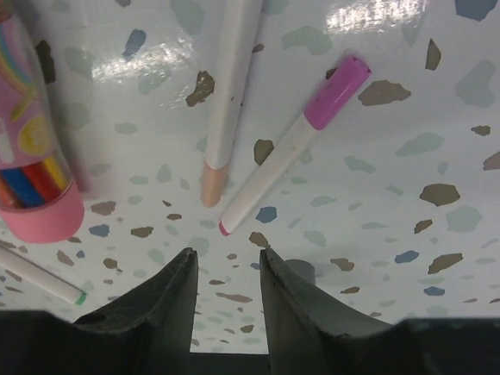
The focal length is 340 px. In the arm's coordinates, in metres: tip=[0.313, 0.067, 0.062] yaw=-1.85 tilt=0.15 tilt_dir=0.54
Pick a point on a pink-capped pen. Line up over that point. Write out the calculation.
Pink-capped pen: at (336, 92)
Where the gripper would land: (240, 173)
Gap right in the picture ≈ 0.041 m
Gap up in the picture ≈ 0.054 m
Picture right, in the arm's axes = (cos(yaw), sin(yaw)) = (cos(-1.85), sin(-1.85)) = (-0.276, -0.961)
Picture up, in the arm's axes = (-sin(yaw), cos(yaw)) = (0.961, -0.276)
Move = gap right × picture right + gap up × picture up = 0.041 × (-0.276, -0.961) + 0.054 × (0.961, -0.276) = (0.041, -0.054) m
New position = tip + move = (0.313, 0.067) + (0.041, -0.054) = (0.354, 0.013) m
Distance to move = √(0.041² + (-0.054)²) = 0.068 m
Lined up before the move (within 0.02 m)? 0.068 ≥ 0.02, so no
